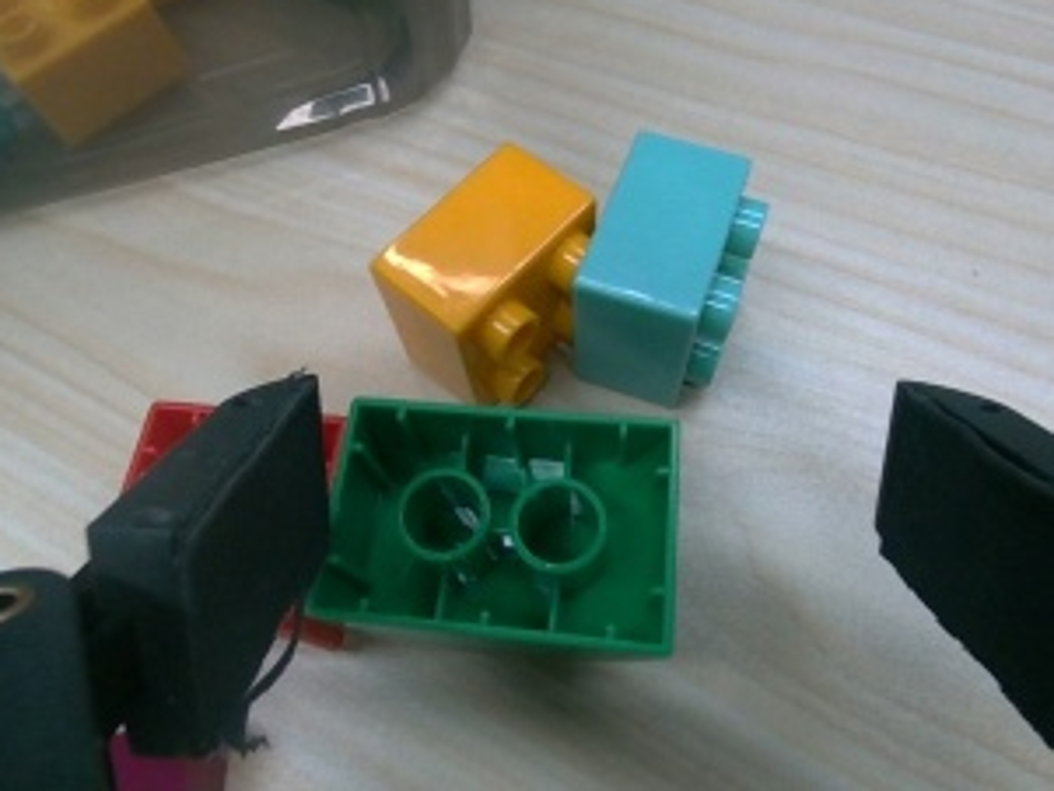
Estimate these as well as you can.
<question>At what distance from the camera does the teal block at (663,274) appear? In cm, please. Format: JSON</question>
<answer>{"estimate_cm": 11.1}</answer>
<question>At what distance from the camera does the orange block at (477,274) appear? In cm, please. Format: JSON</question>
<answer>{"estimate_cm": 11.3}</answer>
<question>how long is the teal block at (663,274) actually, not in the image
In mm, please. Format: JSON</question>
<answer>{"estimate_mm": 41}</answer>
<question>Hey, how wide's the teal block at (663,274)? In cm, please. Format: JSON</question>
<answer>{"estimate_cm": 2.3}</answer>
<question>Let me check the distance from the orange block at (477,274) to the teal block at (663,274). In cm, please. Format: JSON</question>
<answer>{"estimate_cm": 2.7}</answer>
